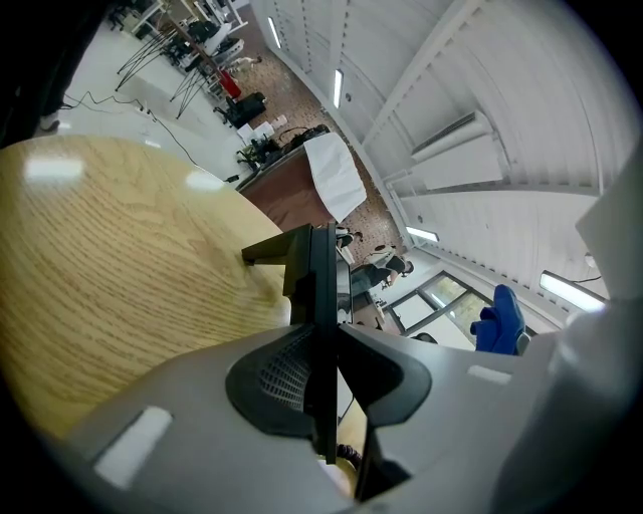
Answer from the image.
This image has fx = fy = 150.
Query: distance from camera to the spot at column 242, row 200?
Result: 24.4 centimetres
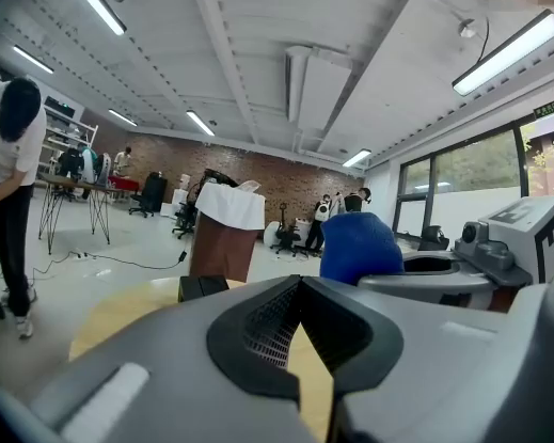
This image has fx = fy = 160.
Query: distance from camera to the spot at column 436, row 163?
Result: 197.0 centimetres
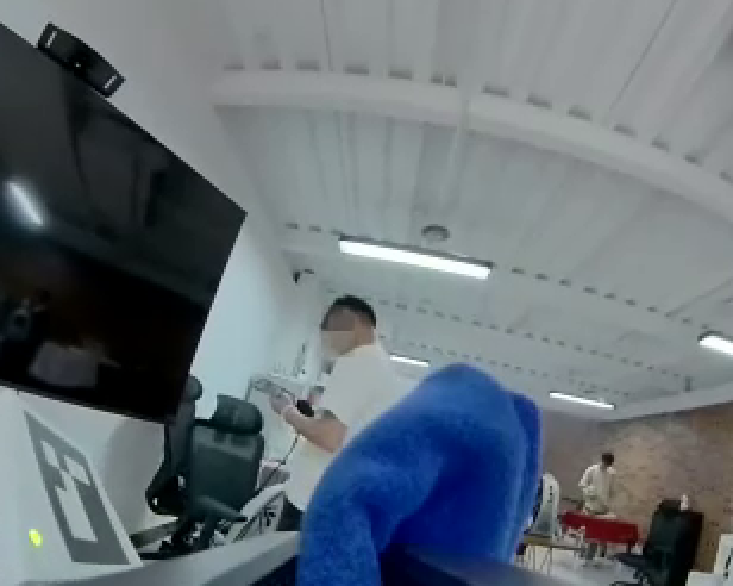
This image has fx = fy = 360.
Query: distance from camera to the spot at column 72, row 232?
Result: 70.5 centimetres
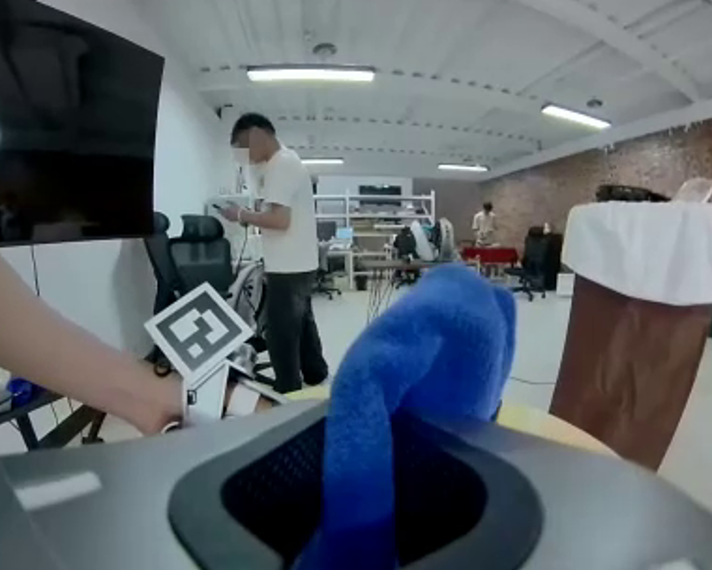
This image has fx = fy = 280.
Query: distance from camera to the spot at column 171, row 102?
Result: 213.2 centimetres
